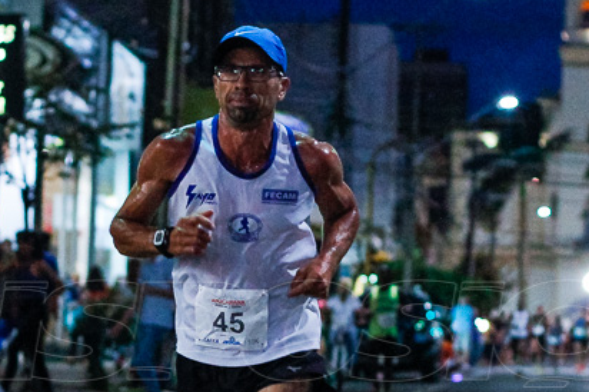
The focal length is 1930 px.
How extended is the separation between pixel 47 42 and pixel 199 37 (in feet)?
101

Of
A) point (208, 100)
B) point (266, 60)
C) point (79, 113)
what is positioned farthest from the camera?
point (208, 100)

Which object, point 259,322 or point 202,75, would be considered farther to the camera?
point 202,75

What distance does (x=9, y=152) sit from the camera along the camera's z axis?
30880 mm

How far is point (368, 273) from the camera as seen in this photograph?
45.3m

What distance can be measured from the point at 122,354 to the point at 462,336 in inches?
800

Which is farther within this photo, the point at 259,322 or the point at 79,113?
the point at 79,113

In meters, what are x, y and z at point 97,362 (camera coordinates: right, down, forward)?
(-2.51, 2.12, 24.48)

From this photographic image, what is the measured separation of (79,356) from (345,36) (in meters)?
24.7

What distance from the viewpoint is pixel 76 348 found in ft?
92.1

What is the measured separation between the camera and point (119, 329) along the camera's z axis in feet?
89.2

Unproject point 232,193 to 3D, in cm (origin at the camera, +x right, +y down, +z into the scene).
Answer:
(-20, -1, 616)

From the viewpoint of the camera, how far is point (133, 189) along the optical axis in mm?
6377

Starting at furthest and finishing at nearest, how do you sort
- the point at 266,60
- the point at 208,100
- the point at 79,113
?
1. the point at 208,100
2. the point at 79,113
3. the point at 266,60

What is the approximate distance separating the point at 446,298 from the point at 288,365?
44.5m

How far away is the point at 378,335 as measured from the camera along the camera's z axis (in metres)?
29.0

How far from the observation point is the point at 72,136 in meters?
30.4

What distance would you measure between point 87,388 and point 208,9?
37356mm

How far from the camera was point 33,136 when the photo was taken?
30.9 meters

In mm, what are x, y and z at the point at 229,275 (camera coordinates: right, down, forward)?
(-209, 255, 6183)

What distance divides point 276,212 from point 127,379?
19364 millimetres

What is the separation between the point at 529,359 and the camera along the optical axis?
5874 cm

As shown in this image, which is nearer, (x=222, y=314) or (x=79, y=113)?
(x=222, y=314)
